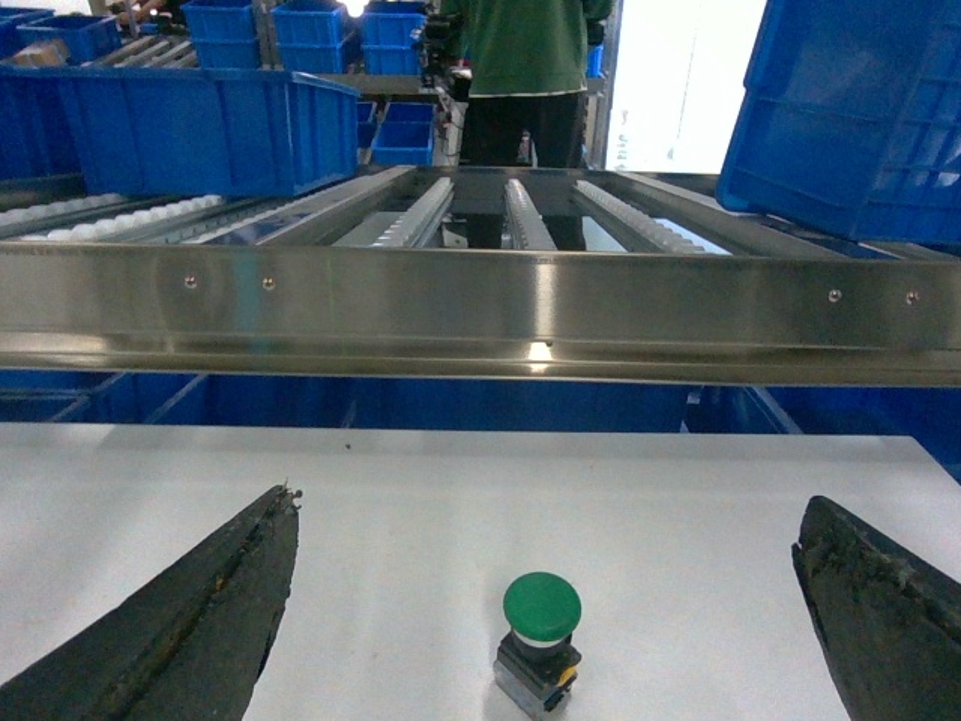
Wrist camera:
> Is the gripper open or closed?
The gripper is open, with its two dark fingers far apart.
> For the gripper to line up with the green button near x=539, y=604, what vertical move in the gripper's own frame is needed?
Down 0.178 metres.
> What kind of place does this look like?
It looks like a warehouse or similar work area, with roller conveyors and plastic crates.
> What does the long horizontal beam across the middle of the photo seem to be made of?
It seems to be made of shiny metal, such as stainless steel.
